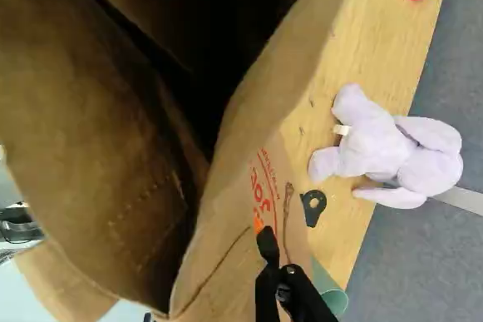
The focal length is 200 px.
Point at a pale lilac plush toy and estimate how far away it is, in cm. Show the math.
Location: (377, 151)
Opposite edges: (371, 200), (406, 117)
Size in the image = √((406 - 371)² + (200 - 117)²) = 90 px
Real size ≈ 19.9 cm
Distance = focal length · real size / size in the image = 200 · 19.9 / 90 = 44.2 cm
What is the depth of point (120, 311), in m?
1.436
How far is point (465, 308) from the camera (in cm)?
38.3
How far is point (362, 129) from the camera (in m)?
0.403
